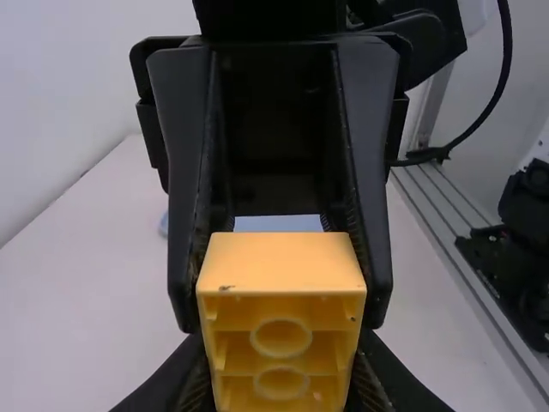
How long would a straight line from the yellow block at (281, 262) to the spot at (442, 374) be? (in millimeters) 390 millimeters
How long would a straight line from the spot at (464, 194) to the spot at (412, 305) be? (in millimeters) 390 millimeters
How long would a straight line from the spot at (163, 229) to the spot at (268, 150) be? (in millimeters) 460 millimeters
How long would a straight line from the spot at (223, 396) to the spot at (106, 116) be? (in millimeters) 871 millimeters
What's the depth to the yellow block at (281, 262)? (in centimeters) 6.8 centimeters
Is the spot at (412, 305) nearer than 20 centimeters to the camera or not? No
